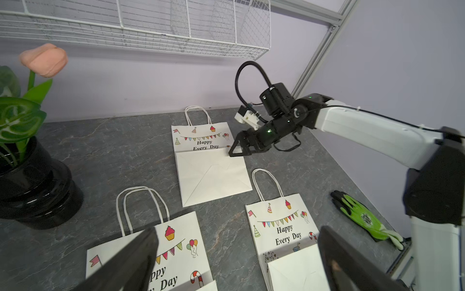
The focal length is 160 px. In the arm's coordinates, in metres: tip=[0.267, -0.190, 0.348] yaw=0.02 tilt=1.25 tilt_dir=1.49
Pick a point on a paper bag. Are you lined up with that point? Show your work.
Paper bag: at (212, 174)
Where the gripper would land if lowered vertically: (186, 289)
Offset right in the image: about 0.025 m
Offset up in the image: about 0.247 m
Image right, in the arm's axes = (cos(yaw), sin(yaw)) = (cos(0.02), sin(0.02)) = (1.000, 0.020)
Image up, in the arm's axes = (-sin(yaw), cos(yaw)) = (-0.020, 1.000)
Move = offset right * image right + offset up * image up = 0.025 * (1.000, 0.020) + 0.247 * (-0.020, 1.000) = (0.020, 0.247) m
Goal = tip + move = (0.267, -0.190) + (0.020, 0.247) = (0.287, 0.057) m
Length of the move = sqrt(0.020^2 + 0.247^2) = 0.248 m
Lined up (within 0.02 m)? 0.248 >= 0.02, so no
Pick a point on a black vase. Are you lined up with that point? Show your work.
Black vase: at (41, 195)
Where the gripper would land if lowered vertically: (186, 289)
Offset right in the image: about -0.270 m
Offset up in the image: about 0.103 m
Image right, in the arm's axes = (cos(yaw), sin(yaw)) = (cos(0.02), sin(0.02)) = (1.000, 0.020)
Image up, in the arm's axes = (-sin(yaw), cos(yaw)) = (-0.020, 1.000)
Move = offset right * image right + offset up * image up = -0.270 * (1.000, 0.020) + 0.103 * (-0.020, 1.000) = (-0.272, 0.098) m
Goal = tip + move = (0.267, -0.190) + (-0.272, 0.098) = (-0.005, -0.092) m
Length of the move = sqrt((-0.272)^2 + 0.098^2) = 0.289 m
Lined up (within 0.02 m)? 0.289 >= 0.02, so no
